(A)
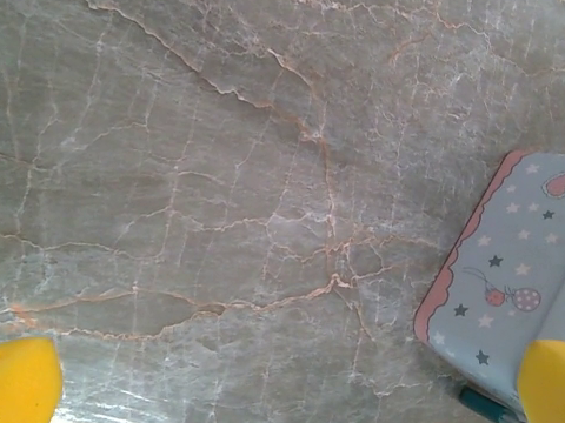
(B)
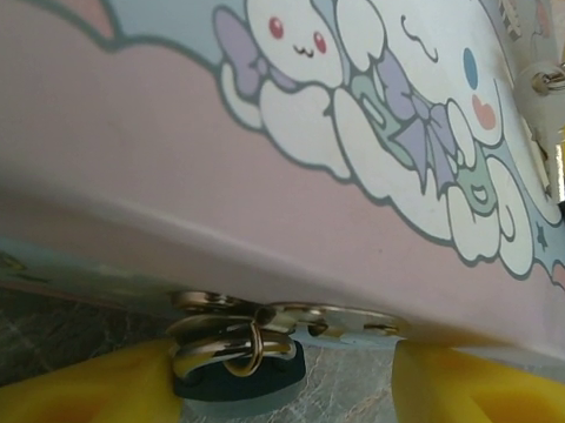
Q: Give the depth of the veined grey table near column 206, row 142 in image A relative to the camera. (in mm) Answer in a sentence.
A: The distance from the camera to the veined grey table near column 206, row 142 in image A is 166 mm.
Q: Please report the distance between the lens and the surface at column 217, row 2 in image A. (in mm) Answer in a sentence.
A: The camera is separated from the surface at column 217, row 2 in image A by 159 mm.
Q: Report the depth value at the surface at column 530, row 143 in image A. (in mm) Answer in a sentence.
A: The range from the camera to the surface at column 530, row 143 in image A is 274 mm.
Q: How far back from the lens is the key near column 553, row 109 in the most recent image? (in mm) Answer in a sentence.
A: The camera is separated from the key near column 553, row 109 in the most recent image by 93 mm.
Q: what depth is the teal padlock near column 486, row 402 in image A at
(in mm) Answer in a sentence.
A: Seen from the camera, the teal padlock near column 486, row 402 in image A lies at a depth of 268 mm.
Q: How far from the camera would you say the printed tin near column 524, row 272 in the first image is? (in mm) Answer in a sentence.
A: Along the camera's viewing axis, the printed tin near column 524, row 272 in the first image is 217 mm out.
